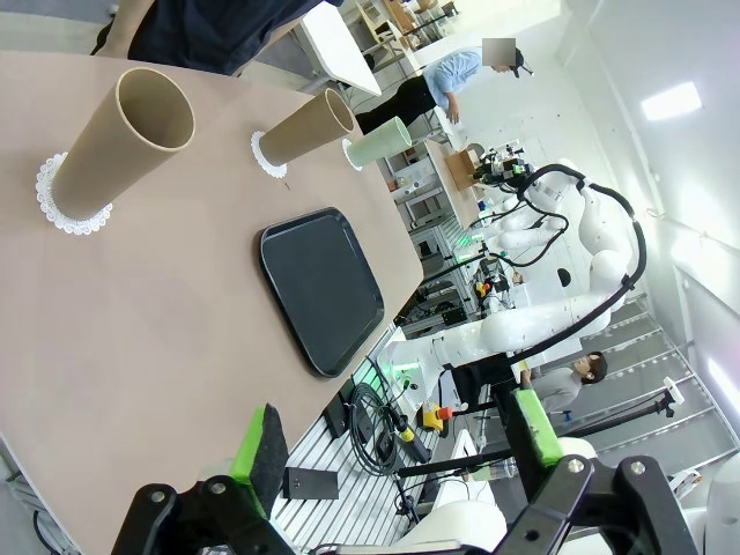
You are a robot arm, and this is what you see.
Which one is deeper in the image, the spot at pixel column 143, row 274 or the tan cup located at column 117, row 143?
Answer: The spot at pixel column 143, row 274.
Which one is deeper in the image, the spot at pixel column 609, row 21 or the spot at pixel column 340, row 400?
Answer: The spot at pixel column 609, row 21.
Which one is deeper in the image, the spot at pixel column 131, row 249 or the spot at pixel column 571, row 254?
Answer: The spot at pixel column 571, row 254.
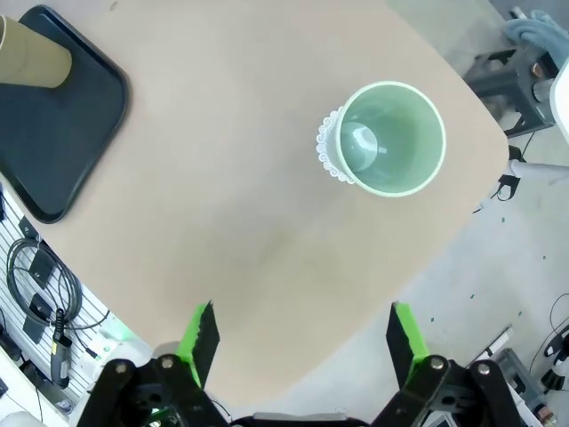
Which one is deeper in the image, the spot at pixel column 196, row 366 or the spot at pixel column 246, row 110?
Answer: The spot at pixel column 246, row 110.
Which one is deeper in the image, the mint cup located at column 391, row 137 or the spot at pixel column 36, row 165?
Answer: The spot at pixel column 36, row 165.
Which one is deeper in the image, the spot at pixel column 68, row 336 or the spot at pixel column 374, row 44?
Answer: The spot at pixel column 68, row 336.
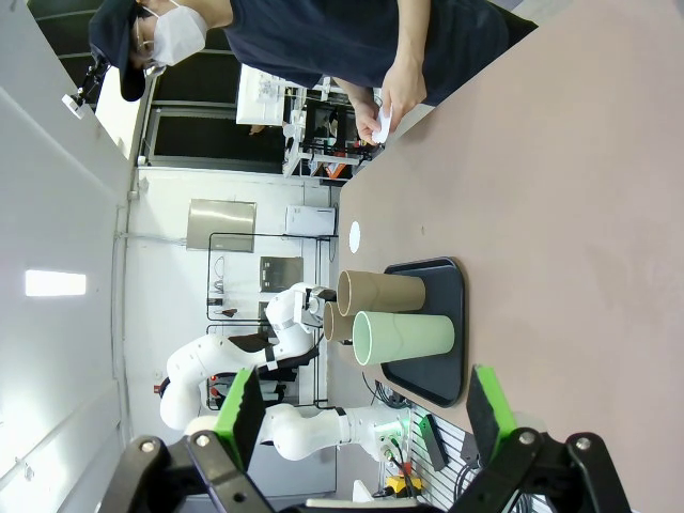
Which one is deeper in the image, the spot at pixel column 124, row 229 or the spot at pixel column 294, row 30?
Answer: The spot at pixel column 124, row 229.
Which one is deeper in the image, the cups located at column 410, row 338 or the spot at pixel column 355, row 416?
Answer: The spot at pixel column 355, row 416.
Which one is deeper in the image, the spot at pixel column 205, row 130 or the spot at pixel column 288, row 130?
Answer: The spot at pixel column 205, row 130.
